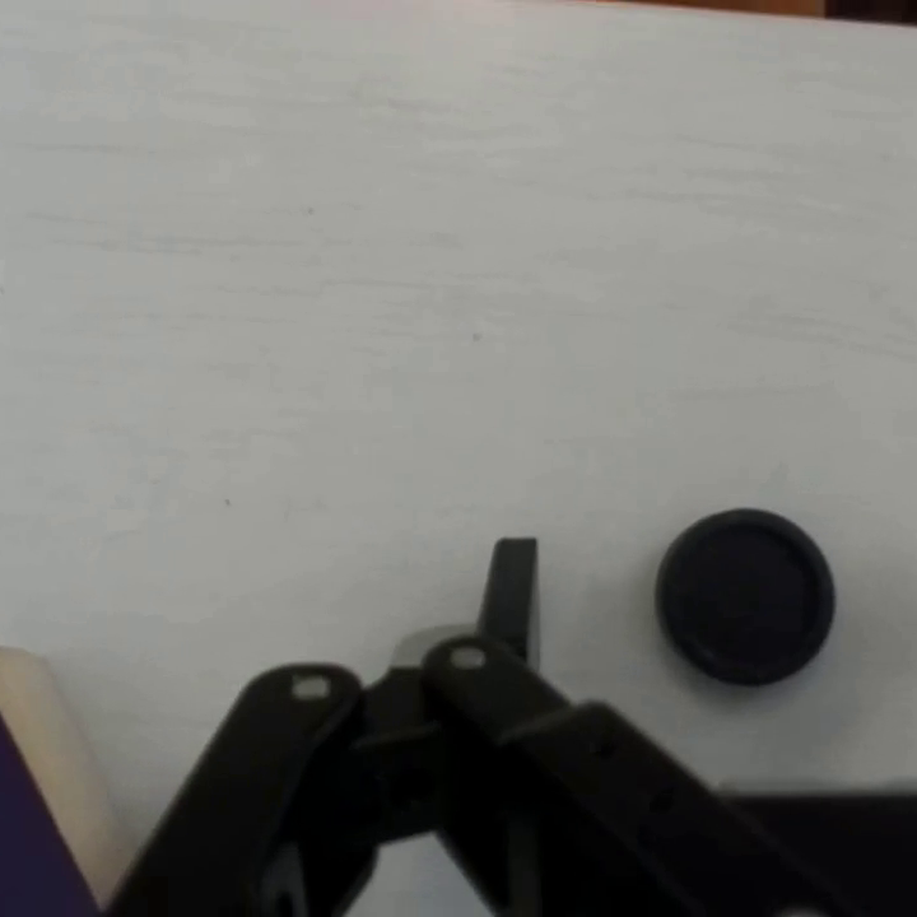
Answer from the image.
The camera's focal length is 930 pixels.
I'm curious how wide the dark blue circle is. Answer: Approximately 1.2 inches
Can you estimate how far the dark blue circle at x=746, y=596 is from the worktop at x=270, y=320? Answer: Approximately 4.0 inches
